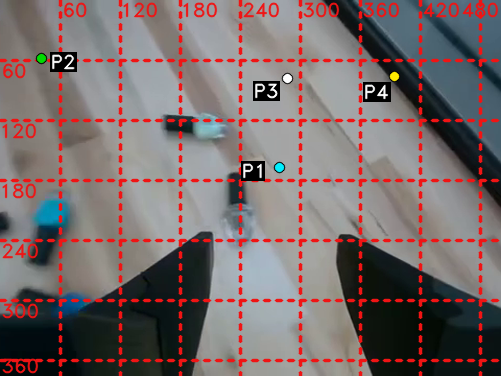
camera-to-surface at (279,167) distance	13.0 inches.
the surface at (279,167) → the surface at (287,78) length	4.5 inches.
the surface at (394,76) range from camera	15.6 inches.
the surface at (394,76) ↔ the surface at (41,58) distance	15.6 inches.
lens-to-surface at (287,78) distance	14.9 inches.
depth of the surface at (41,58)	14.0 inches.
